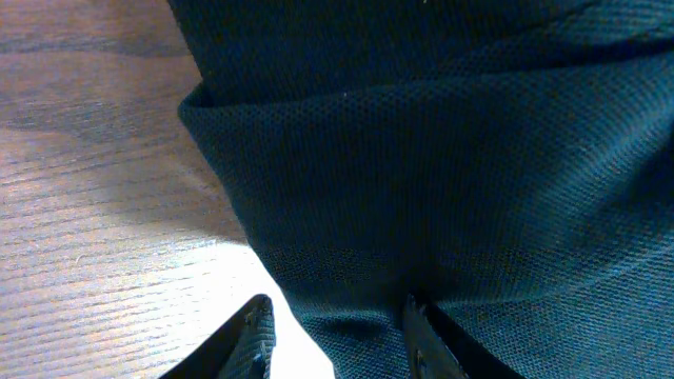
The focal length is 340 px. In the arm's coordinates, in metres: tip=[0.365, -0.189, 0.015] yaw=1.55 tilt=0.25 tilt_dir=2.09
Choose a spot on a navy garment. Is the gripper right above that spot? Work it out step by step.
Navy garment: at (432, 135)
Where the gripper would land: (336, 311)
Error right in the image ~ 0.021 m
Error up in the image ~ 0.049 m
Image right, in the arm's axes = (cos(yaw), sin(yaw)) = (cos(1.55), sin(1.55)) = (0.021, 1.000)
Image up, in the arm's axes = (-sin(yaw), cos(yaw)) = (-1.000, 0.021)
Move = error right * image right + error up * image up = 0.021 * (0.021, 1.000) + 0.049 * (-1.000, 0.021) = (-0.049, 0.022) m
Goal = tip + move = (0.365, -0.189) + (-0.049, 0.022) = (0.316, -0.167) m
Length of the move = sqrt((-0.049)**2 + 0.022**2) = 0.054 m
Lined up (within 0.02 m)? 0.054 >= 0.02, so no
